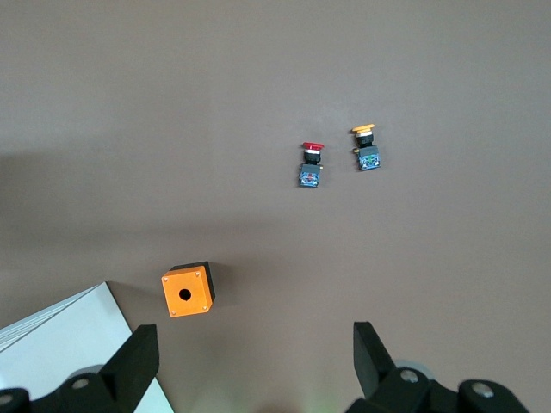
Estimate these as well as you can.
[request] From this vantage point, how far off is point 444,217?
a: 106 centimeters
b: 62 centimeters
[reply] b: 62 centimeters
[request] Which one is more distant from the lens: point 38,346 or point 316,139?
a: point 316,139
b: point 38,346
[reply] a: point 316,139
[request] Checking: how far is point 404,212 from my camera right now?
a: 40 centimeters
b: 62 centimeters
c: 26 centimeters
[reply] b: 62 centimeters
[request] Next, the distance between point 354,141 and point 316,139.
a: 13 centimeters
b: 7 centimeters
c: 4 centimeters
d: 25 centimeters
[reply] b: 7 centimeters
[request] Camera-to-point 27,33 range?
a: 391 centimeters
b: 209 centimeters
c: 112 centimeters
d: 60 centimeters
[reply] d: 60 centimeters
